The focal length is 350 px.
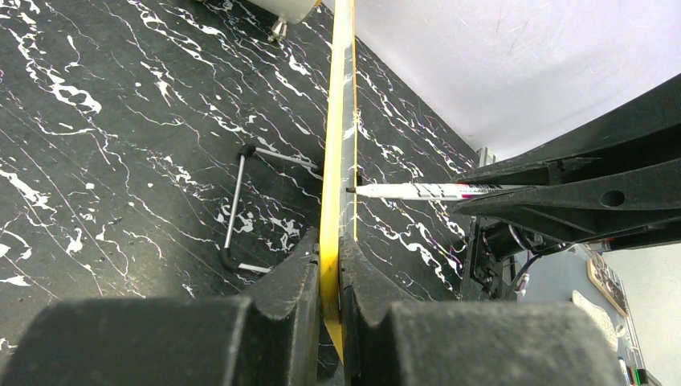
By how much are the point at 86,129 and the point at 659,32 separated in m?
0.85

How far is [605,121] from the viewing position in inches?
6.78

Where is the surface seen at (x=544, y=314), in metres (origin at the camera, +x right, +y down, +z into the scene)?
(0.020, 0.011, 0.032)

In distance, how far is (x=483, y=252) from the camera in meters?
0.60

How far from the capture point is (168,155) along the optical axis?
0.36m

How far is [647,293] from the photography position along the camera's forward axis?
0.89 metres

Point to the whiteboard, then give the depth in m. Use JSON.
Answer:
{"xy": [341, 96], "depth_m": 0.157}

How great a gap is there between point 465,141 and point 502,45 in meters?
0.23

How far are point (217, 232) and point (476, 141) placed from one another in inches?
26.76

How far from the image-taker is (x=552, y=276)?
0.72 m

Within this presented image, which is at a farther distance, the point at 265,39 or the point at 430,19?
the point at 430,19

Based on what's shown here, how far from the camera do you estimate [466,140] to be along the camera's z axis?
0.83m

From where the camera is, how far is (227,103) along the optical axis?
1.437 ft

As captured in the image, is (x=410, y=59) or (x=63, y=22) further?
(x=410, y=59)

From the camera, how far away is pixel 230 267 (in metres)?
0.34

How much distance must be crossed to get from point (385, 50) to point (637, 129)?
2.188 feet

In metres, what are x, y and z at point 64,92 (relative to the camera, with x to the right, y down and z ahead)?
(-0.258, -0.100, 0.328)

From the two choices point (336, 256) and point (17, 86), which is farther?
point (17, 86)
